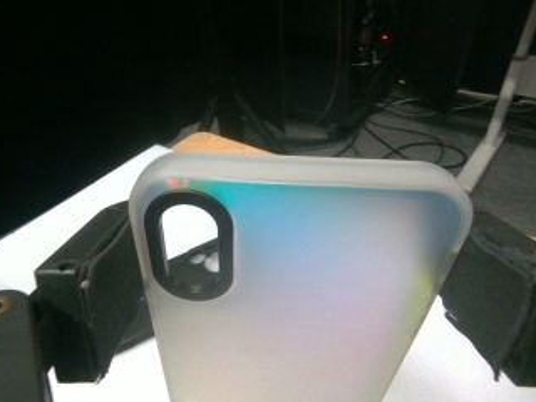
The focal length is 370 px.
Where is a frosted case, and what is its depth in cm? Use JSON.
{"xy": [298, 285], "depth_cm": 8.0}
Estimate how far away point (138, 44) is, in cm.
124.6
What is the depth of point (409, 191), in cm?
6.8
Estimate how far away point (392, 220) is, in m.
0.071
